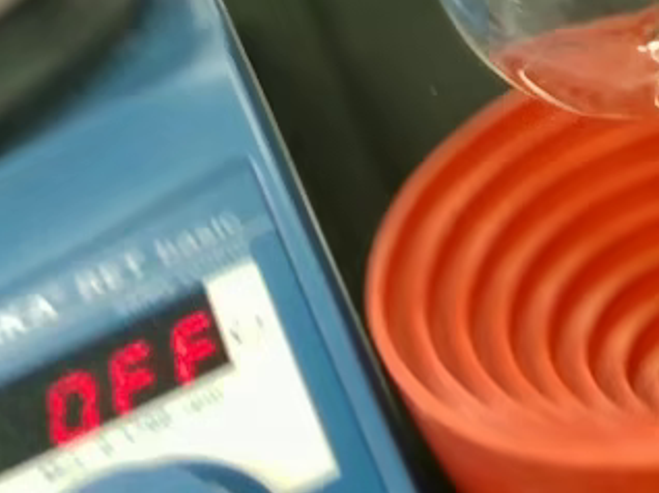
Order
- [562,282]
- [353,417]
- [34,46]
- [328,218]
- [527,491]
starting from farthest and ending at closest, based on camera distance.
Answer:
1. [328,218]
2. [34,46]
3. [562,282]
4. [353,417]
5. [527,491]

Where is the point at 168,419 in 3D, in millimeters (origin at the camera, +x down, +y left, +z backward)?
(25, 23, -186)

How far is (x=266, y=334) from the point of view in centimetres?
18.9

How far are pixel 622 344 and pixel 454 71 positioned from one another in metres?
0.142

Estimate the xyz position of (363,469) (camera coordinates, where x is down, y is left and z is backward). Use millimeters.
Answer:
(30, -5, -173)

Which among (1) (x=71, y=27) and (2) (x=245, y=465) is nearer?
(2) (x=245, y=465)

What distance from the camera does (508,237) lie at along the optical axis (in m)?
0.201

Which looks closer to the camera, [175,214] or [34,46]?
[175,214]

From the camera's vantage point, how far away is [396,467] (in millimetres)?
172

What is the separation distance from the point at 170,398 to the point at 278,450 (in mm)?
20

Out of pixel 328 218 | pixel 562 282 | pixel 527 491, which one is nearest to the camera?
pixel 527 491

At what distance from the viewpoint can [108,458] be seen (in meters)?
0.186

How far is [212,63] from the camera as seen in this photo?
0.228 m

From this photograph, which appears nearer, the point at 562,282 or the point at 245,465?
the point at 245,465

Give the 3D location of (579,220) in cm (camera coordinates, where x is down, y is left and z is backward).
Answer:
(-0.4, -4.1, -20.3)

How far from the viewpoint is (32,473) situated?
0.620 ft

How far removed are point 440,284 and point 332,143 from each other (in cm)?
13.0

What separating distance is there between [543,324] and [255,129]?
0.059 meters

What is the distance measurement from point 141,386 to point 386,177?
0.394 ft

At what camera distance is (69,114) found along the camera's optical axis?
24.3cm

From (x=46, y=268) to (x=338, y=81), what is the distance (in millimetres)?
150

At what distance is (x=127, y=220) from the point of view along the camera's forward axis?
0.687 ft

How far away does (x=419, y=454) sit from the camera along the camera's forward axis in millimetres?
177
